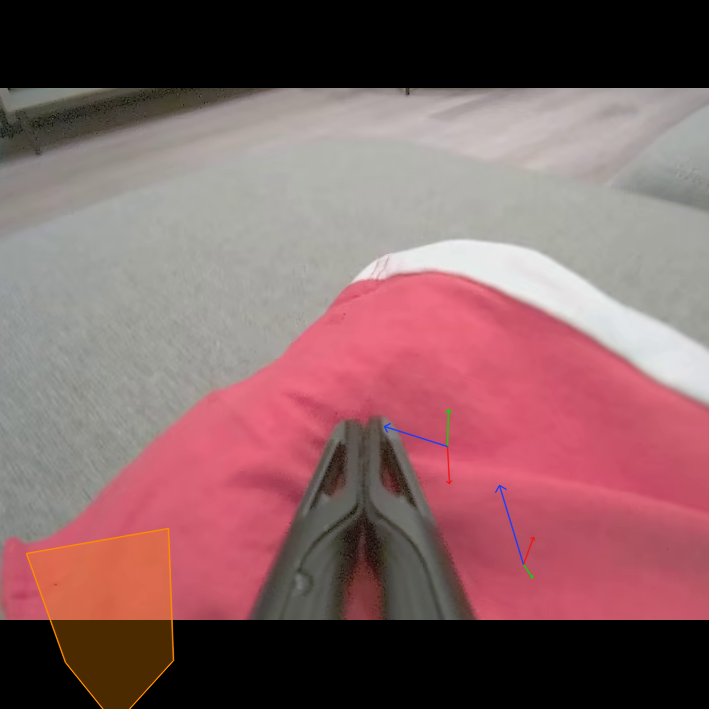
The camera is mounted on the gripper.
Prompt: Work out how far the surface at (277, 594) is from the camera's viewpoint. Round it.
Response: approximately 6 cm

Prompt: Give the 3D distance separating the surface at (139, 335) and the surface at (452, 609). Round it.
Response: approximately 19 cm

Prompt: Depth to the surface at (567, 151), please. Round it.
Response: approximately 146 cm

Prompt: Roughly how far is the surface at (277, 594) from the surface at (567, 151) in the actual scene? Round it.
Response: approximately 165 cm

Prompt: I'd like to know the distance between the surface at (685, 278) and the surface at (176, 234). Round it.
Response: approximately 26 cm

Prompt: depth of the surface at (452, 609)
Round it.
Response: approximately 6 cm

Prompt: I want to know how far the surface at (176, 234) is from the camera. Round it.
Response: approximately 30 cm

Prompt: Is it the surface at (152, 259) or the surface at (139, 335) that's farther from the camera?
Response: the surface at (152, 259)

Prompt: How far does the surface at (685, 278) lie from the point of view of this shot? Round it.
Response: approximately 22 cm

